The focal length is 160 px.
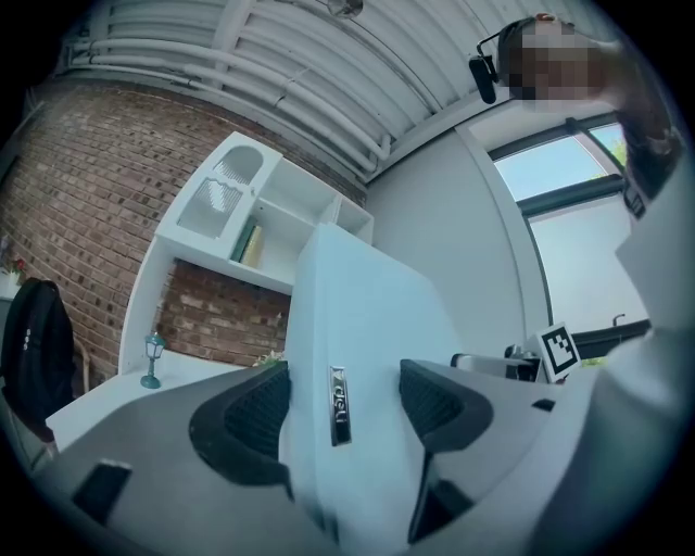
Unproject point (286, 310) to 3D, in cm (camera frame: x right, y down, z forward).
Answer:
(-38.4, 19.8, 97.5)

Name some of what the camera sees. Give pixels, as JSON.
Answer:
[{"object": "laptop", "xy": [358, 359]}]

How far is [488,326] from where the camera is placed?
595mm

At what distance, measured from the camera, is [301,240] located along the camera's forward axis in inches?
37.72

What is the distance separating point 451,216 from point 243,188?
45.92 inches

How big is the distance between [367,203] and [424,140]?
2.835 feet

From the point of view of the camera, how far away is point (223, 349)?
70.5 cm

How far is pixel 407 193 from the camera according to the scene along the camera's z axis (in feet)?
4.22

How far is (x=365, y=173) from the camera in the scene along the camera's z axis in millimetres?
1492

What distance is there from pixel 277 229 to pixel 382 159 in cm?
117.4

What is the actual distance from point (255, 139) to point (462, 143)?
1.70 m

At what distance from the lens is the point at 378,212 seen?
1517 mm

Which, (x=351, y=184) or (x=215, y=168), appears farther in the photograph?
(x=351, y=184)

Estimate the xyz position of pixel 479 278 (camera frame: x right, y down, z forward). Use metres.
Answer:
(0.656, 0.001, 0.692)

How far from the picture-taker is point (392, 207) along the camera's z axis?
1375 millimetres

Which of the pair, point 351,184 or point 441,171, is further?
point 351,184

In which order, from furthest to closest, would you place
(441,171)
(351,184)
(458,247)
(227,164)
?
(351,184)
(441,171)
(458,247)
(227,164)

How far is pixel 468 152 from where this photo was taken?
89.1cm
